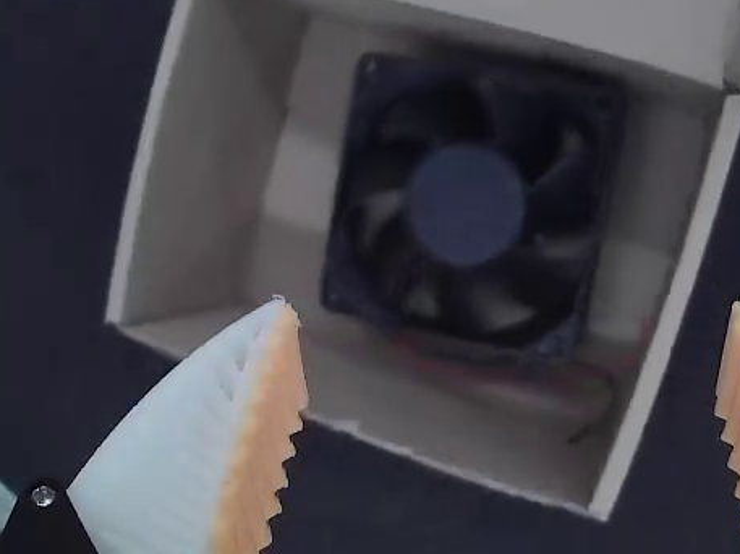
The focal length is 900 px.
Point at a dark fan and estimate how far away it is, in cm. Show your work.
Pixel: (476, 166)
Edges: (446, 337), (495, 63)
Size in pixels = sqrt((495 - 446)**2 + (337 - 63)**2) = 278 px
Real size ~ 9.4 cm
Depth = focal length * real size / size in pixels = 900 * 9.4 / 278 = 30.4 cm
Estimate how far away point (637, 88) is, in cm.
29.5
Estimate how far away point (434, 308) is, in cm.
30.1
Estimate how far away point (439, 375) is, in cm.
33.1
